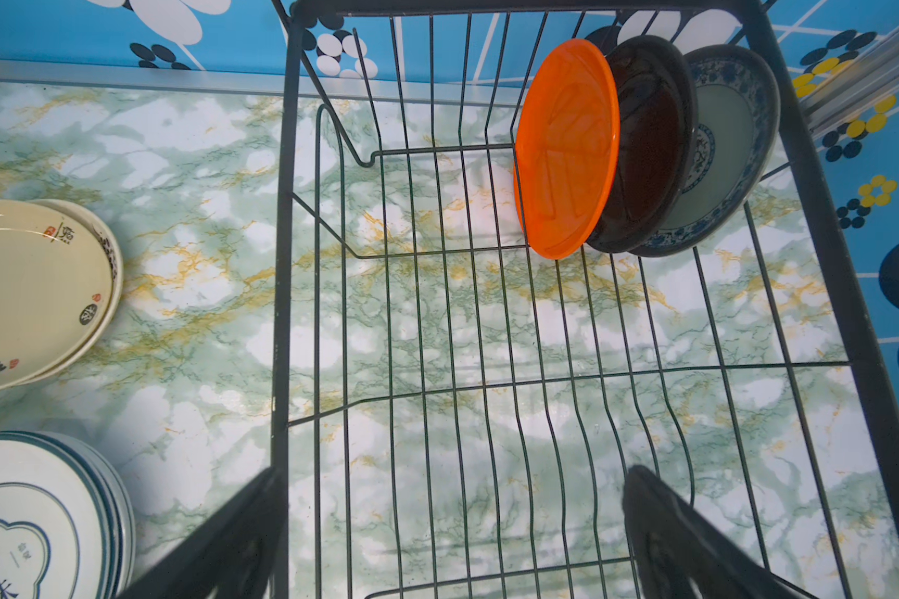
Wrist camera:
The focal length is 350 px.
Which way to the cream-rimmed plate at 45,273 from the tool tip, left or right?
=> To center on the cream-rimmed plate at 45,273, the arm must translate left.
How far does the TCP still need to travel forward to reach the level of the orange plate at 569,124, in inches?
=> The along-axis distance from the fingertips to the orange plate at 569,124 works out to 9.2 in.
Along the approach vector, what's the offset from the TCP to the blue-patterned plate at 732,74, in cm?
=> The gripper's remaining advance to be level with the blue-patterned plate at 732,74 is 22.0 cm.
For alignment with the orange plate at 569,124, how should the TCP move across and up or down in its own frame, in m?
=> The in-plane displacement from the gripper axis to the orange plate at 569,124 amounts to 0.093 m right and 0.073 m up.
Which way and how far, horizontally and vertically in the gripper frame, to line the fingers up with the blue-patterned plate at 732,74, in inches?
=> The sideways and vertical offset from the gripper's axis to the blue-patterned plate at 732,74 is 7.8 in right and 4.1 in up.
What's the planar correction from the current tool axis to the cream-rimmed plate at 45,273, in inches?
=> To line the gripper up with the cream-rimmed plate at 45,273 in its own frame, it should move 14.2 in left and 1.6 in down.
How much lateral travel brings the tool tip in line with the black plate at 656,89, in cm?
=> Compared with the fingertips, the black plate at 656,89 sits off to the side by 14.5 cm right.
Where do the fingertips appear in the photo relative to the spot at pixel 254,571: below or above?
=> The fingertips appear above the spot at pixel 254,571 in the photo.
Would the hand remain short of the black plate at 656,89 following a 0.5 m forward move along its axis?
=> No
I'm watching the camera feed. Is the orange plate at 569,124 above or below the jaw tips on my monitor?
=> In the image, the orange plate at 569,124 is above the jaw tips.
